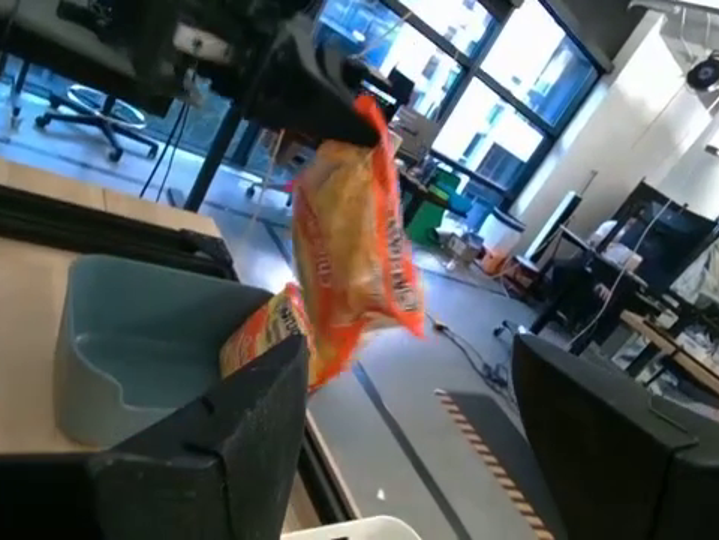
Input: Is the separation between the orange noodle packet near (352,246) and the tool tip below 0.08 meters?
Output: nope
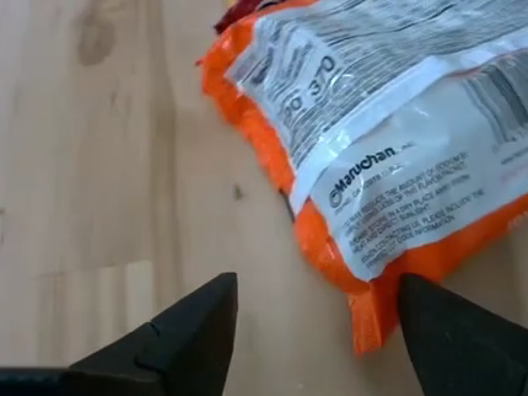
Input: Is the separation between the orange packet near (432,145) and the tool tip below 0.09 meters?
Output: yep
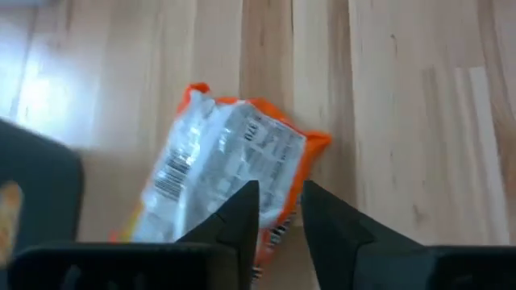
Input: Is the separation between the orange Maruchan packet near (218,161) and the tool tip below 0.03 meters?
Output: nope
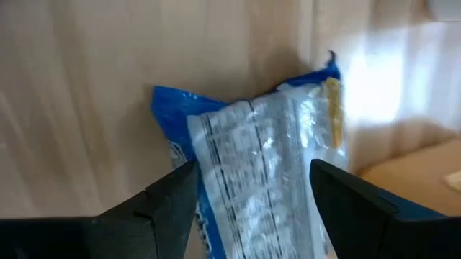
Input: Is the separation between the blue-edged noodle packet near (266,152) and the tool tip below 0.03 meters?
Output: yep
